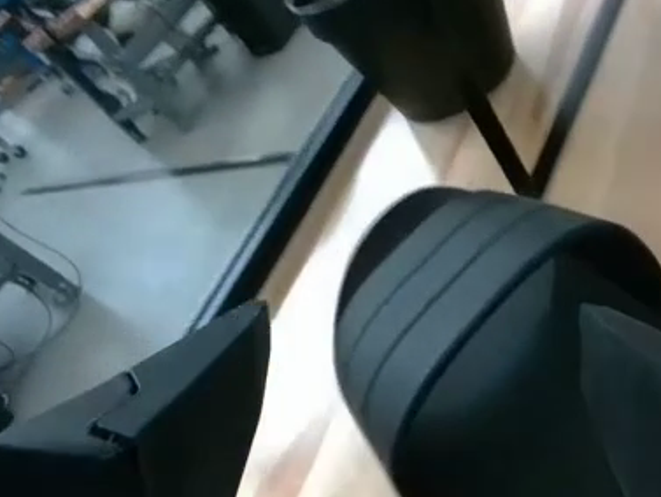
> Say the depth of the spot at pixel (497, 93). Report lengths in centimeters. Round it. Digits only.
32
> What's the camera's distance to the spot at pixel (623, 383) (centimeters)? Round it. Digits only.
9
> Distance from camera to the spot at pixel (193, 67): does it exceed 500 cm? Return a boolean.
false
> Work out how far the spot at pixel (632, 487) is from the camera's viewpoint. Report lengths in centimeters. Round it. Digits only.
8
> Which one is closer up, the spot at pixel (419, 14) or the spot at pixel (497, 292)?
spot at pixel (497, 292)
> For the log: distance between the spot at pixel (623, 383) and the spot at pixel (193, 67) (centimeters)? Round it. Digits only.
387
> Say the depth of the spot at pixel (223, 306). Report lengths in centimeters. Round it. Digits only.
32
